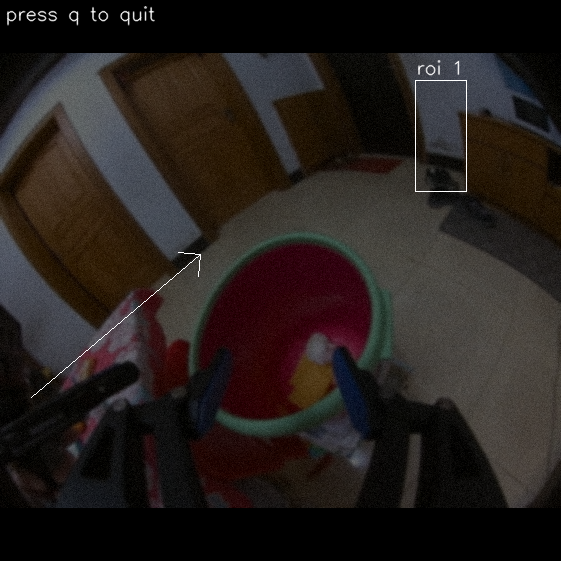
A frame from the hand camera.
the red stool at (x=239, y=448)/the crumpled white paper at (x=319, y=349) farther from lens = The crumpled white paper.
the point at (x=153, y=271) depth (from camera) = 173.7 centimetres.
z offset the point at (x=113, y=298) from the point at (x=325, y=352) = 125.8 centimetres.
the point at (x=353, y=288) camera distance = 27.6 centimetres.
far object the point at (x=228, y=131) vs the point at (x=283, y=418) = The point at (x=228, y=131).
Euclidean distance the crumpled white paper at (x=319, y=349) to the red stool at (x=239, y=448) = 22.8 centimetres.
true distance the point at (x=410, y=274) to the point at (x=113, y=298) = 234.9 centimetres.
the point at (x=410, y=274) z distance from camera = 79.1 centimetres.
